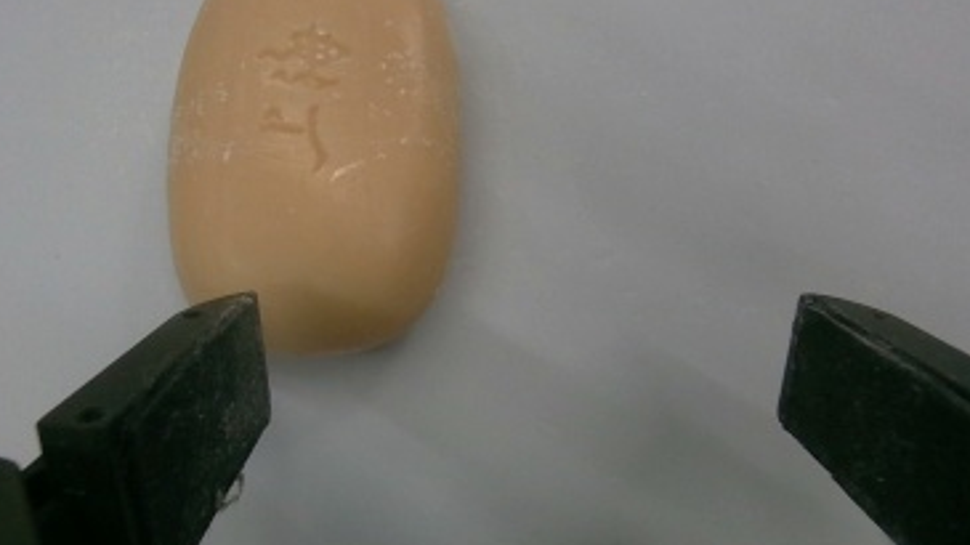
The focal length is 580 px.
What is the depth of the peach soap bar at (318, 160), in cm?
10.8
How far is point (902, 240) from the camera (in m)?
0.126
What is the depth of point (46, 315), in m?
0.124
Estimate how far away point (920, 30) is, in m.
0.137
